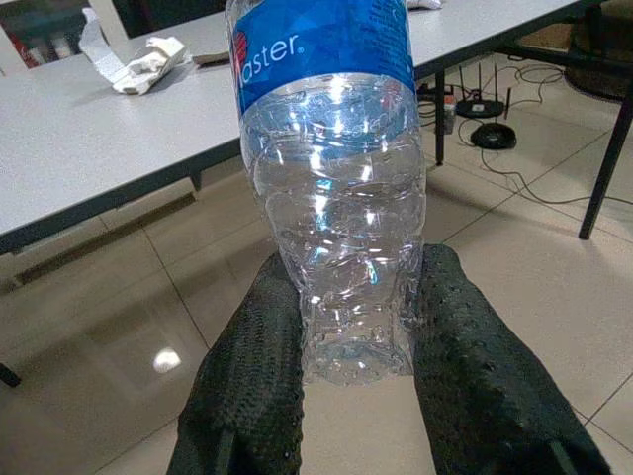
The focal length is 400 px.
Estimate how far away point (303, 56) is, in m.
0.08
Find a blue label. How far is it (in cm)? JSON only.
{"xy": [287, 42], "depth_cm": 8.2}
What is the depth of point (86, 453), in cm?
89.1
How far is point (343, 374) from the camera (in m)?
0.09
